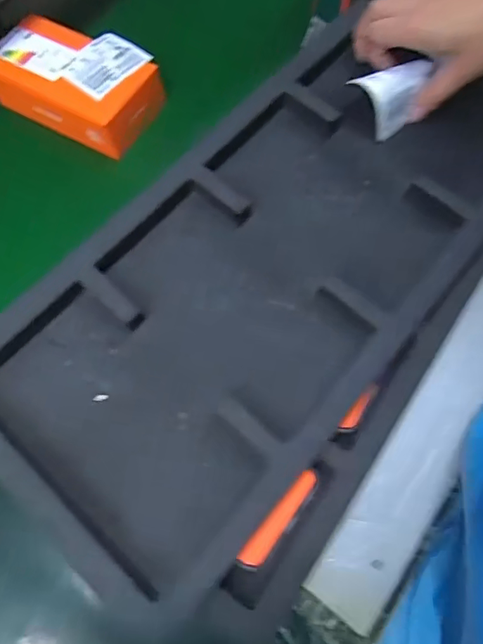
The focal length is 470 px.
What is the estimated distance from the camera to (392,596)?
392 millimetres

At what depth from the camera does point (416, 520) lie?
40.9cm

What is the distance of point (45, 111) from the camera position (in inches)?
20.70

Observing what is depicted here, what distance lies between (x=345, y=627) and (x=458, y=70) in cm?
44.1

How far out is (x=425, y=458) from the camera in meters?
0.420

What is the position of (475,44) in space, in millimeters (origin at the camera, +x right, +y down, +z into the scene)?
(169, -201, 327)

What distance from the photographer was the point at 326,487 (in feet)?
1.070

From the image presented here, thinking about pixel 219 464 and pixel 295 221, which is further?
pixel 295 221

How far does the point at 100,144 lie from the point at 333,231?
1.004ft

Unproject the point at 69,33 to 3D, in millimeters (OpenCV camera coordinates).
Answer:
(-204, -343, 533)

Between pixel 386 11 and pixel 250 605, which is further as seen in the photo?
pixel 386 11

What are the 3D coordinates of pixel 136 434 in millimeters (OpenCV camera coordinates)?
(-71, 76, 323)

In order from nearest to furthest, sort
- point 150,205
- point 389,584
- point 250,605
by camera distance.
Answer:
point 250,605 → point 150,205 → point 389,584

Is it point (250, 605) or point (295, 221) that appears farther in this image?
point (295, 221)

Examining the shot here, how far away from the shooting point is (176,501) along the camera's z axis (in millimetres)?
312

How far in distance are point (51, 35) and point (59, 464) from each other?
0.497 meters

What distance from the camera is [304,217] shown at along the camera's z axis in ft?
1.215

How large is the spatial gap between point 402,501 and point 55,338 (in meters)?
0.316

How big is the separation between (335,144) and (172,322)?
0.203m

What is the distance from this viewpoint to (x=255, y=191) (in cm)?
36.1

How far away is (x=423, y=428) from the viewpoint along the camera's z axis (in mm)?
433

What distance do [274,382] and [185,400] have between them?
0.063 meters

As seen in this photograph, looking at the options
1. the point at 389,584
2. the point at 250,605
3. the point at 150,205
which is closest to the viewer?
the point at 250,605
